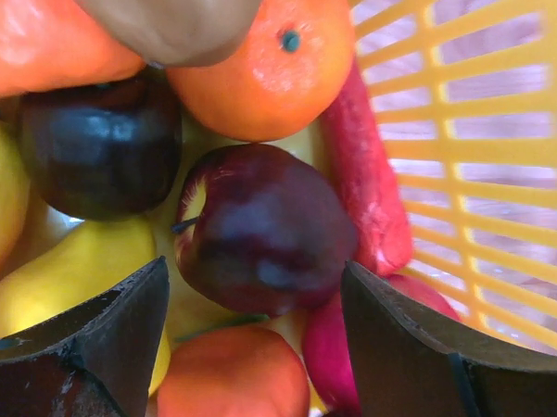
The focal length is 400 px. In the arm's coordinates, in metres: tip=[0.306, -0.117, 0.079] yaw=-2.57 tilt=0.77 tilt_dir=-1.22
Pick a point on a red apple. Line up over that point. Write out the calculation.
Red apple: pixel (266, 242)
Where the gripper would land: (254, 269)
Gap right in the image ≈ 0.004 m
Gap up in the image ≈ 0.010 m
Image right, in the arm's axes = (cos(yaw), sin(yaw)) = (cos(-2.57), sin(-2.57)) = (-0.841, -0.541)
Image up, in the arm's axes = (-sin(yaw), cos(yaw)) = (0.541, -0.841)
Move = gap right * image right + gap up * image up = 0.004 * (-0.841, -0.541) + 0.010 * (0.541, -0.841) = (0.002, -0.011) m
Target = tip + move = (0.306, -0.117) + (0.002, -0.011) = (0.308, -0.128) m
Distance to move = sqrt(0.002^2 + (-0.011)^2) = 0.011 m
Already lined up (within 0.02 m)? 0.011 < 0.02, so yes
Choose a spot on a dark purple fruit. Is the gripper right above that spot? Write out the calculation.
Dark purple fruit: pixel (102, 144)
Where the gripper would land: (254, 269)
Gap right in the image ≈ -0.053 m
Gap up in the image ≈ 0.045 m
Image right, in the arm's axes = (cos(yaw), sin(yaw)) = (cos(-2.57), sin(-2.57)) = (-0.841, -0.541)
Image up, in the arm's axes = (-sin(yaw), cos(yaw)) = (0.541, -0.841)
Move = gap right * image right + gap up * image up = -0.053 * (-0.841, -0.541) + 0.045 * (0.541, -0.841) = (0.069, -0.009) m
Target = tip + move = (0.306, -0.117) + (0.069, -0.009) = (0.375, -0.126) m
Distance to move = sqrt(0.069^2 + (-0.009)^2) = 0.070 m
Lined up (within 0.02 m)? 0.070 >= 0.02, so no
